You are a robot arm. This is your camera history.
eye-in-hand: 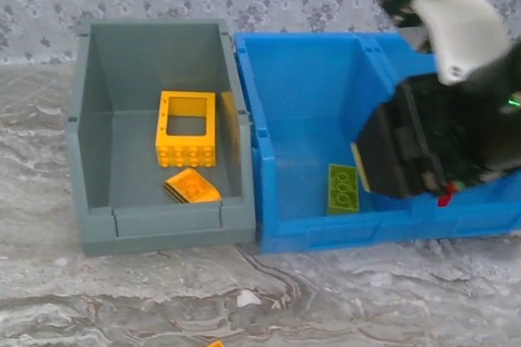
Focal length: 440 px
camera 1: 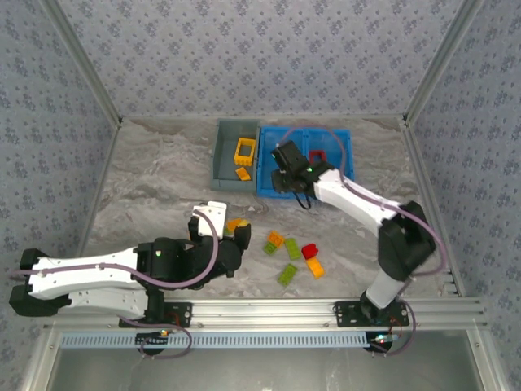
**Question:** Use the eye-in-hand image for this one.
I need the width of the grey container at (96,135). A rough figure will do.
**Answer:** Something like 148 mm.

